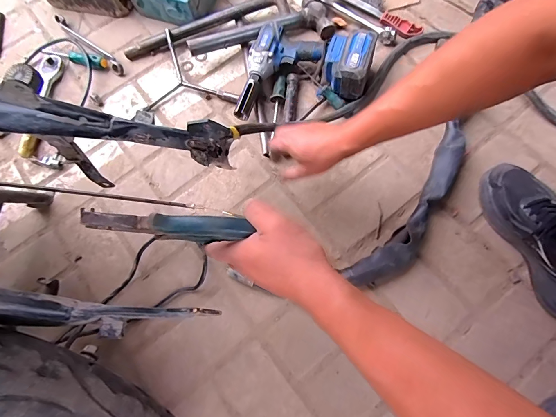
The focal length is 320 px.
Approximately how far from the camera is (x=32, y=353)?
263mm

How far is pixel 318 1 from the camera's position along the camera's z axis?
2.356 feet

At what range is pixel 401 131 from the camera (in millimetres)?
383

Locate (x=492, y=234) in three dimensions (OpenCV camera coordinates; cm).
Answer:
(36.9, 4.5, 55.2)

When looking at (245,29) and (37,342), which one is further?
(245,29)

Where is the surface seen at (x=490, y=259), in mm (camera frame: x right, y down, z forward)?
(358, 87, 542)

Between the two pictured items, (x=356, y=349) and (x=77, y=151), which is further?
(x=77, y=151)

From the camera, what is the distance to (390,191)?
596 mm

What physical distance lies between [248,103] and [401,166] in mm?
315

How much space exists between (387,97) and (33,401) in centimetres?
43.0

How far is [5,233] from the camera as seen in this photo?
61.9 cm

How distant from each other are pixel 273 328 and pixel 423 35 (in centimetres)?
67.5

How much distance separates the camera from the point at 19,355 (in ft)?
0.844

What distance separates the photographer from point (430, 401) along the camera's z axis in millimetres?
224

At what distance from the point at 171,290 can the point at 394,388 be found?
423mm

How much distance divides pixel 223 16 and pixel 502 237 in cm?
71.0

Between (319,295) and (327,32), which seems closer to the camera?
(319,295)

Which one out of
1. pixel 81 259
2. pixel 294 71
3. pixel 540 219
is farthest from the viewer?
pixel 294 71

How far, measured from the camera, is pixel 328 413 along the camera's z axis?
0.487 meters

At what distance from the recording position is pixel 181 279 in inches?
22.24

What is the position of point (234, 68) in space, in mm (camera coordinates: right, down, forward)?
(-96, -312, 716)

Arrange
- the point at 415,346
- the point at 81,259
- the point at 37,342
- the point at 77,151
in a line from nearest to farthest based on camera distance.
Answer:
the point at 415,346, the point at 37,342, the point at 77,151, the point at 81,259

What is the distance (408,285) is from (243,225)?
366mm
